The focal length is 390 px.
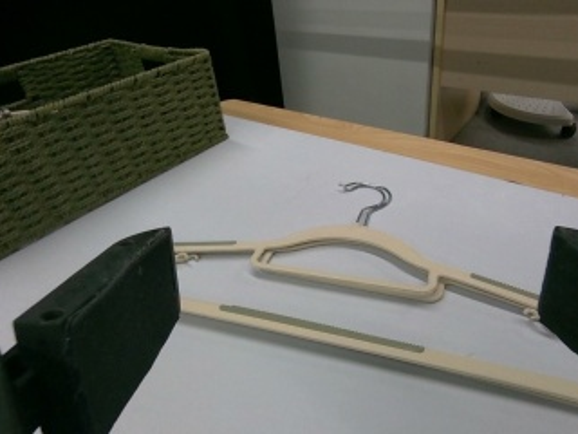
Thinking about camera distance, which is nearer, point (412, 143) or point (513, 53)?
point (412, 143)

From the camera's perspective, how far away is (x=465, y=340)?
0.256m

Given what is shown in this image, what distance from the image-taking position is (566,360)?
0.762ft

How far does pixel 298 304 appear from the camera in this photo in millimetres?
305

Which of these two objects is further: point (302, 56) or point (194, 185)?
point (302, 56)

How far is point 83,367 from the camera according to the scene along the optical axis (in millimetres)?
60

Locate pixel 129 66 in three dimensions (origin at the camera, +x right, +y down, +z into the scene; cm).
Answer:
(-25.2, -24.0, 64.3)

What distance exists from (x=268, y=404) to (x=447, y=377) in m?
0.113

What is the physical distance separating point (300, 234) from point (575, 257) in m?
0.298

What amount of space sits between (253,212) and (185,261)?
88mm

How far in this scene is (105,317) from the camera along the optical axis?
0.065m

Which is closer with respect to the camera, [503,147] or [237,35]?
[237,35]

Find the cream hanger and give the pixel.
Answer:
(347, 263)

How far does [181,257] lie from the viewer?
369mm

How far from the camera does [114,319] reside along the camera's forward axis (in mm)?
67

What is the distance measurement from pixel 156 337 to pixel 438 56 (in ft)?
5.130

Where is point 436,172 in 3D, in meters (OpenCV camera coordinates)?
(0.165, -0.050, 0.426)

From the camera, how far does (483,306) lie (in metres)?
0.276
